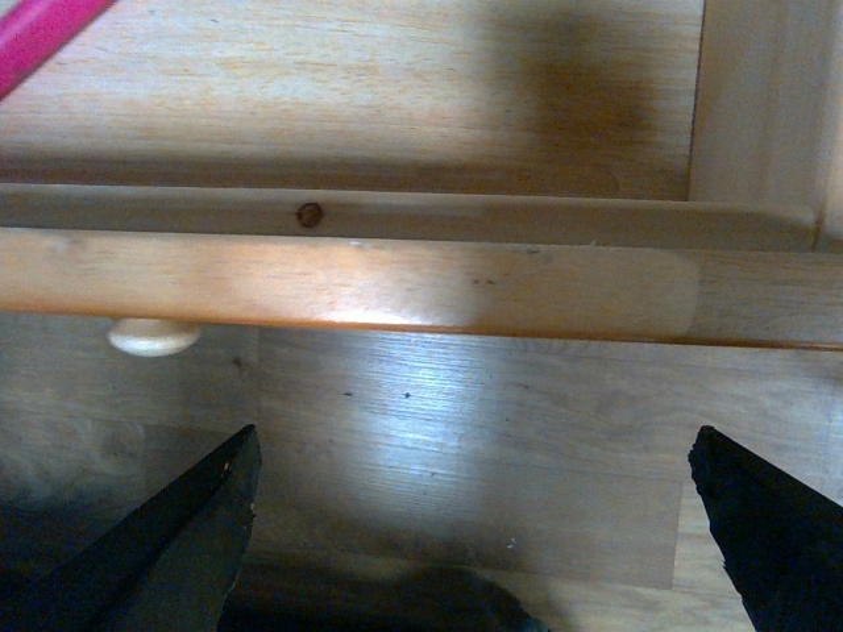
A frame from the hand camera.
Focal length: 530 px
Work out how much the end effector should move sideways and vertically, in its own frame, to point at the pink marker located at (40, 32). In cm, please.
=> 14.0 to the left; 6.6 up
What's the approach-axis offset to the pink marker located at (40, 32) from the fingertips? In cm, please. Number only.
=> 13.0
